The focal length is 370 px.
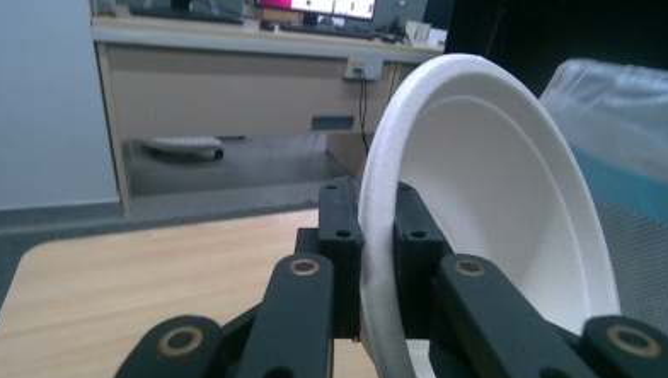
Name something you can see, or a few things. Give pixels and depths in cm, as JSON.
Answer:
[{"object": "bowl", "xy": [495, 206], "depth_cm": 19.0}, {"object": "wooden desk", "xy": [246, 79], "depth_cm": 142.1}]

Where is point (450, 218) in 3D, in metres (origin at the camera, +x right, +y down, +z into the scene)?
(0.059, 0.015, 0.189)

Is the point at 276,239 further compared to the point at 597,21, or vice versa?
the point at 597,21

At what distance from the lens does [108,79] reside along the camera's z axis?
3.977 feet

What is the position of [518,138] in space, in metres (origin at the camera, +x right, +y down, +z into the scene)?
(0.091, -0.025, 0.183)

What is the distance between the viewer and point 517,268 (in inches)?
7.38

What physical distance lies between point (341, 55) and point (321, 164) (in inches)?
30.41

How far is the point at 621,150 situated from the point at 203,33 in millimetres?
1332

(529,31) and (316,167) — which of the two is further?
(316,167)

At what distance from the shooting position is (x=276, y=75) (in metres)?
1.461

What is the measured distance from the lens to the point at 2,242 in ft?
4.016

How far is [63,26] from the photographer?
3.603ft

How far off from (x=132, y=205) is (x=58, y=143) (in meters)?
0.365

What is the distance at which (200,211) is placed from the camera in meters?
1.539

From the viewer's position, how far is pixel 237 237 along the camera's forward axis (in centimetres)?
48.9

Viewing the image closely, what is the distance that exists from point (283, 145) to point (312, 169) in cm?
35.8

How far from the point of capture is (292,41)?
1409mm

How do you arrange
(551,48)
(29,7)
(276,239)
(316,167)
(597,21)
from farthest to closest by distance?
(316,167)
(551,48)
(597,21)
(29,7)
(276,239)
